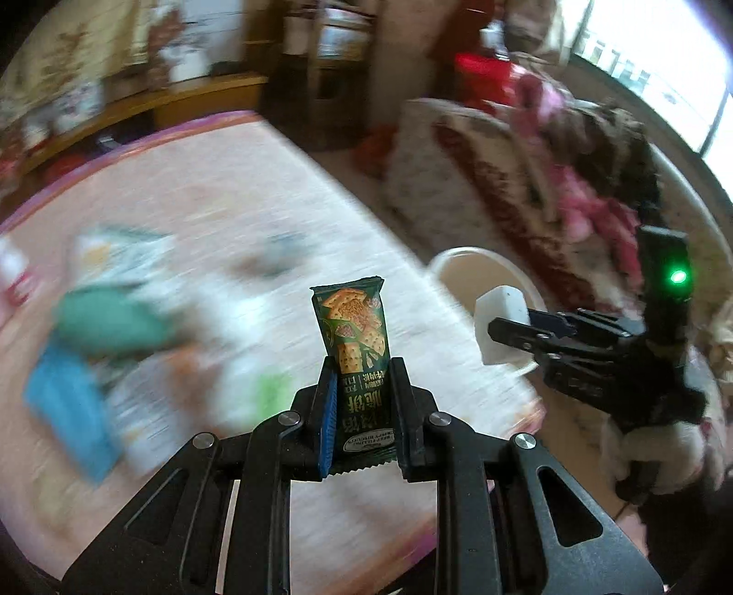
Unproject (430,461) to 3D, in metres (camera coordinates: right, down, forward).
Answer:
(0.018, 0.043, 0.064)

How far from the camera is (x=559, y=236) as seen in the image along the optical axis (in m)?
0.594

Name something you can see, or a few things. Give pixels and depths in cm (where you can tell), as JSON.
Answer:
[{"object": "teal cloth", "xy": [106, 325]}, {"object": "patterned sofa", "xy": [481, 182], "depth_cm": 68.9}, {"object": "dark green biscuit wrapper", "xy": [355, 347], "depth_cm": 10.6}, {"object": "blue packet", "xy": [68, 412]}, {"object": "foam block", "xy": [498, 309], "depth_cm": 17.2}]

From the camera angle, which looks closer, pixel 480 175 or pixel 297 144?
pixel 480 175

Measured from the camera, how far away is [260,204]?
35.1cm

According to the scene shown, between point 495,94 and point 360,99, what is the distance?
2.510 ft

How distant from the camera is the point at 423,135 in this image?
787 millimetres

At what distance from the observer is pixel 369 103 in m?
1.257

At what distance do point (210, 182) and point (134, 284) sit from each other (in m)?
0.230

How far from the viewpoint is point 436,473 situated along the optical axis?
6.3 centimetres

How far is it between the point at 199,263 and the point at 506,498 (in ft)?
1.074

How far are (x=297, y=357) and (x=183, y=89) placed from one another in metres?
1.387

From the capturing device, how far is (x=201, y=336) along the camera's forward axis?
0.621 ft

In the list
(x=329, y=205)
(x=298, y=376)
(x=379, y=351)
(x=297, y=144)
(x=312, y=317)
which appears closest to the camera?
(x=379, y=351)

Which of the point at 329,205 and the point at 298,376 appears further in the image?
the point at 329,205

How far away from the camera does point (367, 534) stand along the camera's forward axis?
165 mm

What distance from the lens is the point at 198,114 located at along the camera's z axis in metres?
0.924

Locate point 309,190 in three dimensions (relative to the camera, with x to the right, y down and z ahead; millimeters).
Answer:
(-78, -160, 389)
